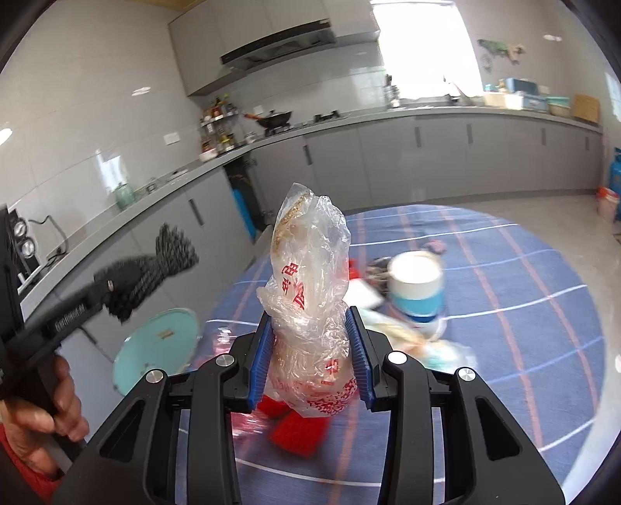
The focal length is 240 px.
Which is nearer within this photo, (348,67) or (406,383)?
(406,383)

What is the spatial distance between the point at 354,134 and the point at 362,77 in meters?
0.781

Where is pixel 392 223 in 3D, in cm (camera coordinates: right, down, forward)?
(16.7, -6.2, 44.7)

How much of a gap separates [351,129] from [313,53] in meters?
0.988

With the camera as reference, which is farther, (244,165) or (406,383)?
(244,165)

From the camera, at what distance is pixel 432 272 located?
0.201m

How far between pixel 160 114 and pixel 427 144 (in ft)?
6.760

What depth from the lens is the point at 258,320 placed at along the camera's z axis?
0.323 meters

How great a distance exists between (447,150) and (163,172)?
211.1 cm

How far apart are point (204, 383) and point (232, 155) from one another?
5.277 ft

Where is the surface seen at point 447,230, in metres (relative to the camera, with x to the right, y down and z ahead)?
(0.254, -0.044, 0.381)

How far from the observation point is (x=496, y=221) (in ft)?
1.139

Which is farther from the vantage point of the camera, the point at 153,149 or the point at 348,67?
the point at 348,67

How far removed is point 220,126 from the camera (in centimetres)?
204.1

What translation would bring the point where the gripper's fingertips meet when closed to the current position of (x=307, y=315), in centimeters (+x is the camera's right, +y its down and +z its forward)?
(-0.1, -0.9, -2.2)

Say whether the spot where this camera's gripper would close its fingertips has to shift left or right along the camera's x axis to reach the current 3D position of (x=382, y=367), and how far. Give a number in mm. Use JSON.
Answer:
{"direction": "right", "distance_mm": 25}

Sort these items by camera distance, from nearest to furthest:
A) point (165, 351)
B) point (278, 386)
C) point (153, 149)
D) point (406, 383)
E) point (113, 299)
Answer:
point (406, 383), point (278, 386), point (113, 299), point (165, 351), point (153, 149)

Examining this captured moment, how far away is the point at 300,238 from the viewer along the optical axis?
0.116m

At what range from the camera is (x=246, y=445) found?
0.167m

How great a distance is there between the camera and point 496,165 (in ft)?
4.421

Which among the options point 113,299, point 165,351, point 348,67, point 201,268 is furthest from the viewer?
point 348,67

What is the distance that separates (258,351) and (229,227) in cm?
139.7

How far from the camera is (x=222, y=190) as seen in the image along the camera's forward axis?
134.7 cm

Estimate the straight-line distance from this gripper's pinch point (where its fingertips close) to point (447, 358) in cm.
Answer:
12.9

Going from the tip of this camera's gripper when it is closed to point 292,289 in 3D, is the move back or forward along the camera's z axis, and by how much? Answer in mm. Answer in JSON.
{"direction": "back", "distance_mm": 19}

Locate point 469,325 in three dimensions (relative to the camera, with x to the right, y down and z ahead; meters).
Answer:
(0.186, 0.081, 0.221)

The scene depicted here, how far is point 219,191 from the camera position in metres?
1.312
